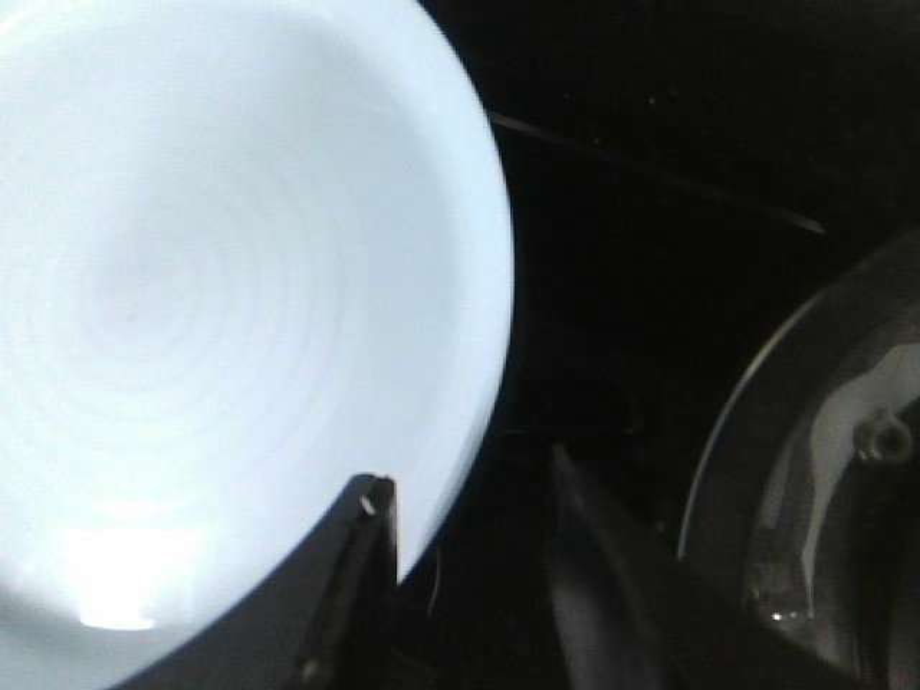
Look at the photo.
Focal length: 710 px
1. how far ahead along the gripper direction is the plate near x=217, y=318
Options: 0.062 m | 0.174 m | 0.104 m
0.062 m
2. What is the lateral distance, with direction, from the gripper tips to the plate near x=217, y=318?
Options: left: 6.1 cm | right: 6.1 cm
left: 6.1 cm
